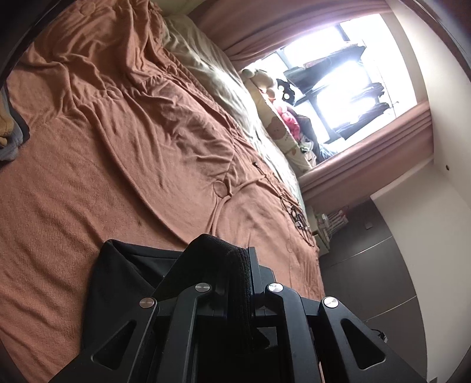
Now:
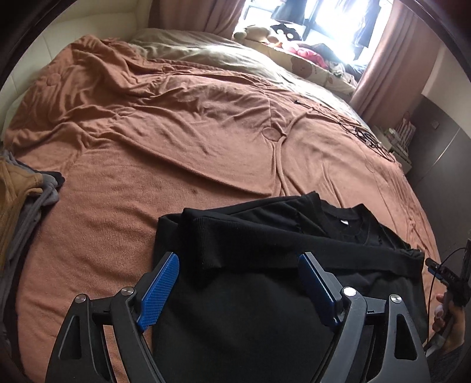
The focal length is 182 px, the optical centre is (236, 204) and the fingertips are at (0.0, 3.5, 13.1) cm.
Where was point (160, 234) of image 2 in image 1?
[103, 256]
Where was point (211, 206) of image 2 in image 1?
[148, 244]
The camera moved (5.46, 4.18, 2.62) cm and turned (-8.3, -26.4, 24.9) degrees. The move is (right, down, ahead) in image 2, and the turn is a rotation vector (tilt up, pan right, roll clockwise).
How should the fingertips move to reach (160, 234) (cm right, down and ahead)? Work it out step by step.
In image 1: (103, 256)
Lens distortion: too large to triangulate
Depth by eye ≈ 19.5 cm
Right of the camera ≈ -8.8 cm
Down from the camera ≈ 3.4 cm
Offset = (right, down, depth) - fingertips = (-8.8, 3.4, 19.5) - (0.0, 3.5, 13.1) = (-8.8, -0.1, 6.4) cm
Between the fingers? no
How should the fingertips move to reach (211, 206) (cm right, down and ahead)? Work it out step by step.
In image 1: (148, 244)
Lens distortion: too large to triangulate
Depth by eye ≈ 25.6 cm
Right of the camera = (x - centre x) * depth / focal length = (211 - 236) * 25.6 / 182 = -3.5 cm
Down from the camera = (y - centre y) * depth / focal length = (206 - 204) * 25.6 / 182 = 0.3 cm
Offset = (right, down, depth) - fingertips = (-3.5, 0.3, 25.6) - (0.0, 3.5, 13.1) = (-3.5, -3.2, 12.5) cm
Between the fingers? no
